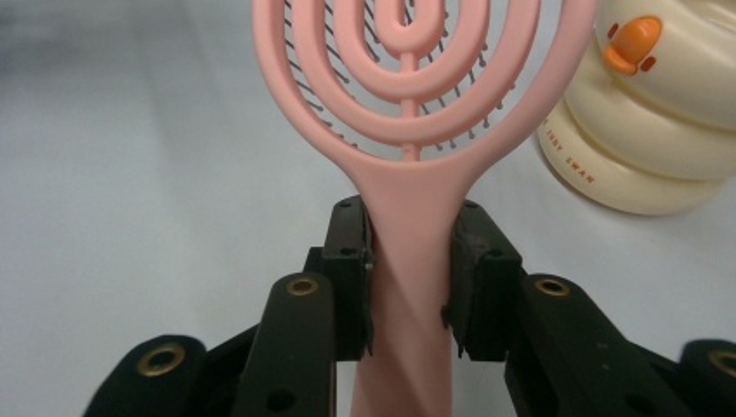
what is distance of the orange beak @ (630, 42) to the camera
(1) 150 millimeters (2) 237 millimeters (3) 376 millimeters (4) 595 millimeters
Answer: (1) 150 millimeters
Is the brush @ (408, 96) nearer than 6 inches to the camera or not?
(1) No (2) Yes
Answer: (2) Yes
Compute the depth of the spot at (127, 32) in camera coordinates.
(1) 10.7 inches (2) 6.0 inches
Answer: (1) 10.7 inches
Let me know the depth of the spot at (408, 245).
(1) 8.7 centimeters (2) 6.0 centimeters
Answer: (1) 8.7 centimeters
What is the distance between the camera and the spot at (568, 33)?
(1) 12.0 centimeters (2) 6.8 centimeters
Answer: (2) 6.8 centimeters
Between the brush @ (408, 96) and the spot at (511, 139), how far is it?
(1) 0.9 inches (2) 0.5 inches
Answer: (1) 0.9 inches
